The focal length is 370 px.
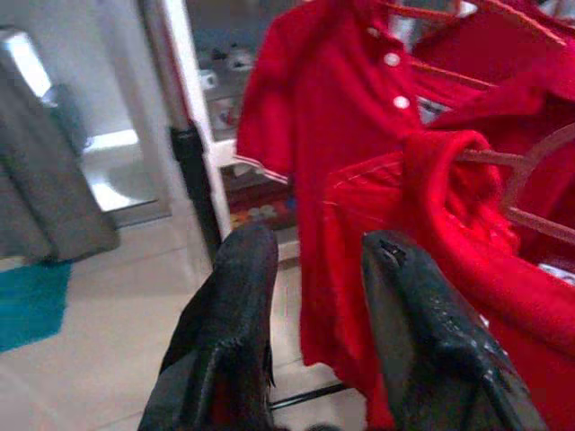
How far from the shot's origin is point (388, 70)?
0.337 metres

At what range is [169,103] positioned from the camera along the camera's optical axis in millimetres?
297

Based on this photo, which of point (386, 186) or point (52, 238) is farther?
point (52, 238)

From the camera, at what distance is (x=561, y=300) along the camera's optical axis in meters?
0.175

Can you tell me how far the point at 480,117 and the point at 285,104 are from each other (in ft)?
0.725

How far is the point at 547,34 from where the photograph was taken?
0.339 meters

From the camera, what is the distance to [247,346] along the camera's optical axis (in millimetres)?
61

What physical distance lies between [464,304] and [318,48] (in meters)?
0.357

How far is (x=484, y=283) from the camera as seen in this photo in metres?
0.186

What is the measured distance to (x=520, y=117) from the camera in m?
0.265

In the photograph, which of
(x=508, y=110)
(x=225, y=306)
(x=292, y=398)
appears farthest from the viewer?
(x=292, y=398)

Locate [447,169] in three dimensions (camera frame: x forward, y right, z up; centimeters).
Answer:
(20.8, 8.9, 2.6)

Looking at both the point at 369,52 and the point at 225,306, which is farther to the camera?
the point at 369,52

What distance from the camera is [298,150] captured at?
0.443 meters

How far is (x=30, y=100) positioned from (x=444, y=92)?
38.56 inches

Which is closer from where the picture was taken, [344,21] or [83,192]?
[344,21]

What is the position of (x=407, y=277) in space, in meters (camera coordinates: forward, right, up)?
(0.071, 0.023, -0.012)

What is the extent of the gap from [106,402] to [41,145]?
0.656 metres

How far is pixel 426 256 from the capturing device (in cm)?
7.8

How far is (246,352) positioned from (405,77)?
0.331 metres

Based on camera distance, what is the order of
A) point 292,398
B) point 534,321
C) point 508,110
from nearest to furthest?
point 534,321 < point 508,110 < point 292,398

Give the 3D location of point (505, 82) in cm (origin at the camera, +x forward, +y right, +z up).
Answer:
(27.0, 15.8, 9.8)

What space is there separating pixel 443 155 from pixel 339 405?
784 mm
